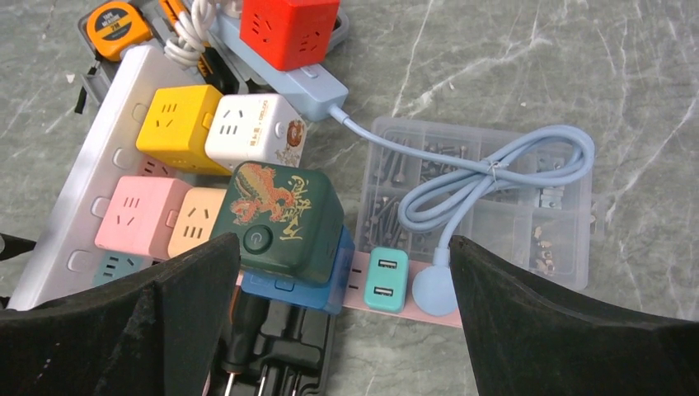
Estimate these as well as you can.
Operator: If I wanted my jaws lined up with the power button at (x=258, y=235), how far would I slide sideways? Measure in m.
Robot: left: 0.045 m
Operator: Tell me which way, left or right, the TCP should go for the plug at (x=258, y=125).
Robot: left
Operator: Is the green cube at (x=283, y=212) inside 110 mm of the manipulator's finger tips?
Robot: yes
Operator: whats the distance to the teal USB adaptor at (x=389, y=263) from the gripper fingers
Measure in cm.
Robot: 9.8 cm
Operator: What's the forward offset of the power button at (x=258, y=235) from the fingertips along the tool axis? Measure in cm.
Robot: 2.3 cm
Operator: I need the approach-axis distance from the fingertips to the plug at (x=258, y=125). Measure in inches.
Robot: 5.2 in
